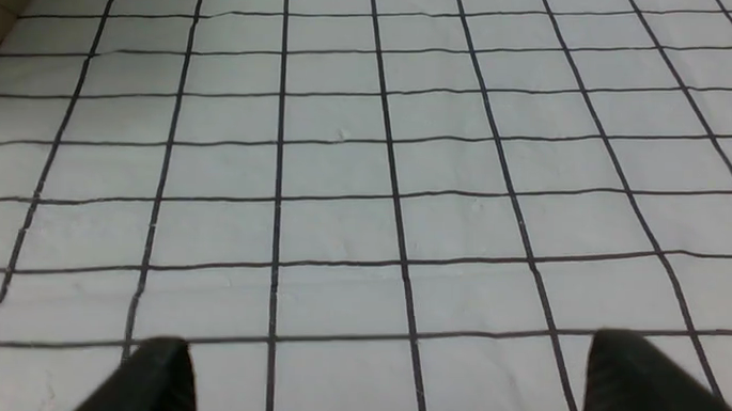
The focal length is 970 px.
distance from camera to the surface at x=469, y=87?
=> I'd estimate 46.2 centimetres.
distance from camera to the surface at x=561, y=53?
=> I'd estimate 49.1 centimetres.
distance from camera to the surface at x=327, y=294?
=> I'd estimate 34.9 centimetres.
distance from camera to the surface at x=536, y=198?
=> I'd estimate 39.5 centimetres.
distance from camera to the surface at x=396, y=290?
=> I'd estimate 35.1 centimetres.
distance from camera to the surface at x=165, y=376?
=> I'd estimate 10.4 centimetres.
